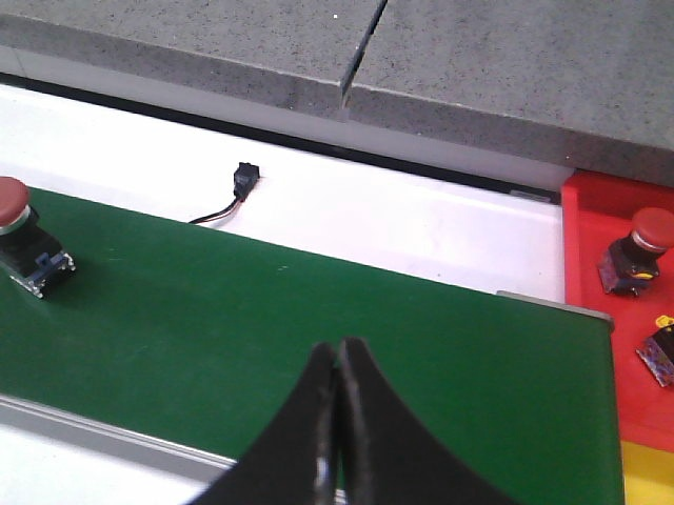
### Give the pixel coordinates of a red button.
x=634, y=250

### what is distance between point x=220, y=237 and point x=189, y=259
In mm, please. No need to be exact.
27 mm or so.

